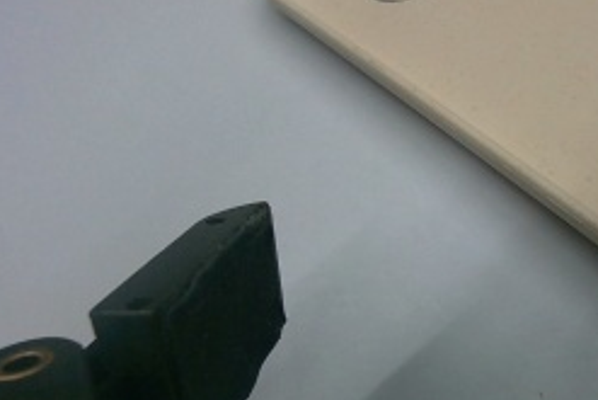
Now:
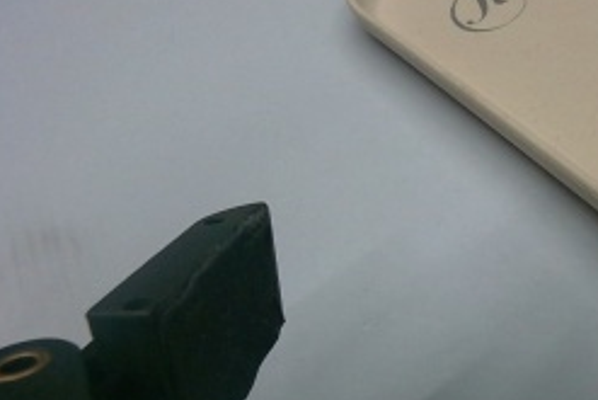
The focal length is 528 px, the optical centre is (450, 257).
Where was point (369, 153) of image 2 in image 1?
[284, 140]
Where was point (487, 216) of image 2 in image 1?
[407, 197]
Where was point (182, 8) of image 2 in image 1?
out of view
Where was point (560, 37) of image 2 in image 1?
[478, 2]
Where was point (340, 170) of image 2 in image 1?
[254, 160]
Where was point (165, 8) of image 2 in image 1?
out of view
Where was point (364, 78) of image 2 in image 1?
[278, 60]
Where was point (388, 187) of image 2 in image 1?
[304, 175]
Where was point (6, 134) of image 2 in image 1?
out of view
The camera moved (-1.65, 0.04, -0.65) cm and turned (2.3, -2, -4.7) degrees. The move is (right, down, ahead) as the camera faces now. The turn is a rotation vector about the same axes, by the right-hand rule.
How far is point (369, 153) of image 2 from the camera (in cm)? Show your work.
In image 1: (284, 140)
Lens distortion: small
Corrected for the turn = (284, 140) rotated by (-2.3, 2, 4.7) degrees = (314, 151)
Disparity in x = 314 - 369 = -55 px
Pixels from centre = 314 - 450 = -136 px
Depth = (focal length × move right - pixels from centre × move ahead) / disparity = (528 × (-1.65) - (-136) × (-0.65)) / (-55) = (-871.2 - 88.4) / (-55) = -959.6 / (-55) = 17.4 cm
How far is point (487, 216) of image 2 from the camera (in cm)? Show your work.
In image 1: (407, 197)
Lens distortion: small
Corrected for the turn = (407, 197) rotated by (-2.3, 2, 4.7) degrees = (430, 216)
Disparity in x = 430 - 487 = -57 px
Pixels from centre = 430 - 450 = -20 px
Depth = (focal length × move right - pixels from centre × move ahead) / disparity = (528 × (-1.65) - (-20) × (-0.65)) / (-57) = (-871.2 - 13) / (-57) = -884.2 / (-57) = 15.5 cm
